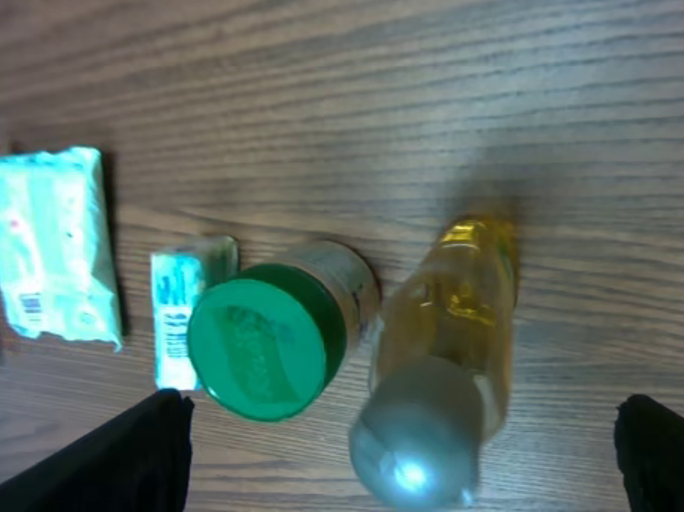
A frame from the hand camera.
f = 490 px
Question: To wedge a folded napkin into the gap between the small packet at (190, 265) and the teal packet at (44, 198), which side of the small packet at (190, 265) should it go against, from the camera's view: left or right?
Answer: left

Question: Of the statements the small packet at (190, 265) is nearer or the bottle at (436, 408) is nearer, regarding closeness to the lens, which one is an error?
Answer: the small packet is nearer

Question: Is the teal packet at (44, 198)'s pixel column index in the image lower than the small packet at (190, 265)'s?
Answer: yes

Question: Stretching a string straight from the camera to each, which of the bottle at (436, 408) or the teal packet at (44, 198) needs more string?
Answer: the teal packet

